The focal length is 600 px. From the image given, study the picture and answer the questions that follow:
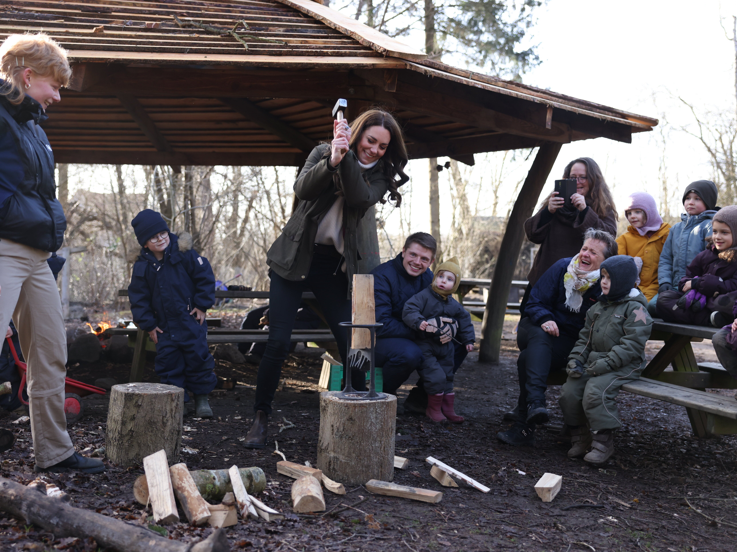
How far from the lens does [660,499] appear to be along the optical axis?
136 inches

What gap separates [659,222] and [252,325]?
472 centimetres

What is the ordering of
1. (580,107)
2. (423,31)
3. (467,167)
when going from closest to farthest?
(580,107), (423,31), (467,167)

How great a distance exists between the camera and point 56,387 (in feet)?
9.86

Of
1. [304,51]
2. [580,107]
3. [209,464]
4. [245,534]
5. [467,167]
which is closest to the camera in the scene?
[245,534]

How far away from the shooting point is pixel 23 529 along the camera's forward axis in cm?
247

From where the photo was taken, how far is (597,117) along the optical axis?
5603 millimetres

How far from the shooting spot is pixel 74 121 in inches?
298

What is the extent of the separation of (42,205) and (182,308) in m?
2.21

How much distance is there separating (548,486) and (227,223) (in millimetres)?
13789

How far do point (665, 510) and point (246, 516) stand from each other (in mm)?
2246

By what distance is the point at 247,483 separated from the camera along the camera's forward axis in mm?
2912

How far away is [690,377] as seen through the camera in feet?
14.9

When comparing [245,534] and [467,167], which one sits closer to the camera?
[245,534]

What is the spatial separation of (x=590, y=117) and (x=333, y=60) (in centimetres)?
302

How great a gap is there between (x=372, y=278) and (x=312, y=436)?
1374 millimetres

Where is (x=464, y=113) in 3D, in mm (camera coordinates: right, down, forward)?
(897, -1518, 5631)

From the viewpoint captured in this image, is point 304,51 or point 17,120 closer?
point 17,120

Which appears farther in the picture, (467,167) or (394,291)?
(467,167)

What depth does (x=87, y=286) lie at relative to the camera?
44.1ft

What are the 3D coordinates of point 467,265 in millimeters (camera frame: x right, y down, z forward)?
(3177, -342, 19333)

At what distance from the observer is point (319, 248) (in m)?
3.90

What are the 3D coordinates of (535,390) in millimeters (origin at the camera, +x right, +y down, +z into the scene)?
(1173, 808, 4246)
